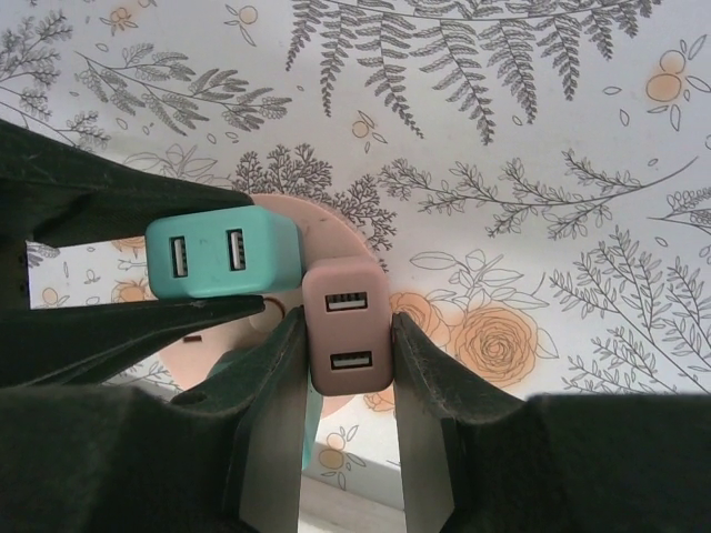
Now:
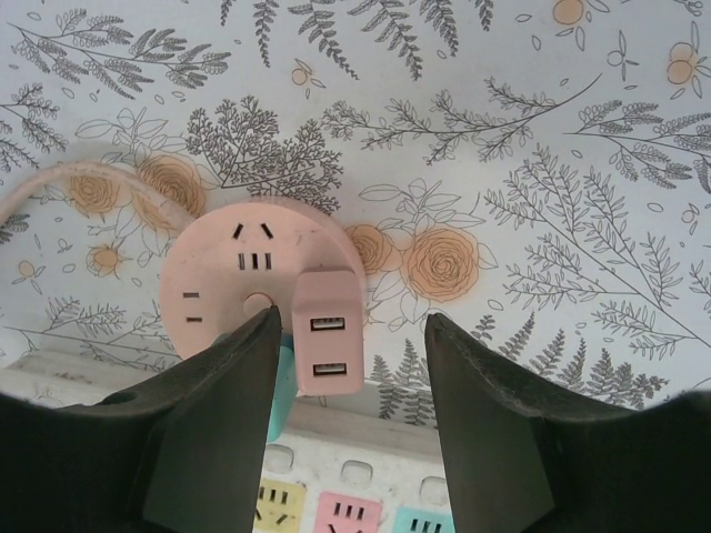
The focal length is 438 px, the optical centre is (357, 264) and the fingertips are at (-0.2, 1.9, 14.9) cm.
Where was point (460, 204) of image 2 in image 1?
[522, 283]
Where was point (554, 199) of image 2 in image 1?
[631, 289]
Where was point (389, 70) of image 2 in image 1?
[457, 132]
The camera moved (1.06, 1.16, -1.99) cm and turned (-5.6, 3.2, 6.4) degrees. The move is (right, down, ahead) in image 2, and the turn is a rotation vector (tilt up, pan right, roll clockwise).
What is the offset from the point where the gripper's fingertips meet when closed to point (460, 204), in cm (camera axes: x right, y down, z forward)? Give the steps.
In image 1: (522, 283)
Lens distortion: small
Without the rotation = (522, 283) rotated by (5.6, -3.2, -6.4) degrees = (494, 223)
Shift in x = 494 - 460 = 34 px
Pixels from centre = 494 - 357 = 137 px
Depth = (focal length * move right - pixels from centre * move ahead) / shift = (438 * 1.06 - 137 * (-1.99)) / 34 = (464.28 - (-272.63)) / 34 = 736.91 / 34 = 21.7 cm
Right of the camera = (x - centre x) * depth / focal length = (460 - 357) * 21.7 / 438 = 5.1 cm
Down from the camera = (y - centre y) * depth / focal length = (204 - 264) * 21.7 / 438 = -3.0 cm
Offset = (right, down, depth) - fingertips = (5.1, -3.0, 21.7) - (-0.2, 1.9, 14.9) = (5.3, -4.9, 6.8) cm
Between the fingers? no
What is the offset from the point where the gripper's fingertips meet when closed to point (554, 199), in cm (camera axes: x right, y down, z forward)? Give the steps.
In image 1: (631, 289)
Lens distortion: small
Without the rotation = (631, 289) rotated by (5.6, -3.2, -6.4) degrees = (597, 218)
Shift in x = 597 - 554 = 43 px
Pixels from centre = 597 - 357 = 240 px
Depth = (focal length * move right - pixels from centre * move ahead) / shift = (438 * 1.06 - 240 * (-1.99)) / 43 = (464.28 - (-477.6)) / 43 = 941.88 / 43 = 21.9 cm
Right of the camera = (x - centre x) * depth / focal length = (554 - 357) * 21.9 / 438 = 9.8 cm
Down from the camera = (y - centre y) * depth / focal length = (199 - 264) * 21.9 / 438 = -3.2 cm
Offset = (right, down, depth) - fingertips = (9.8, -3.2, 21.9) - (-0.2, 1.9, 14.9) = (10.0, -5.1, 7.0) cm
Between the fingers? no
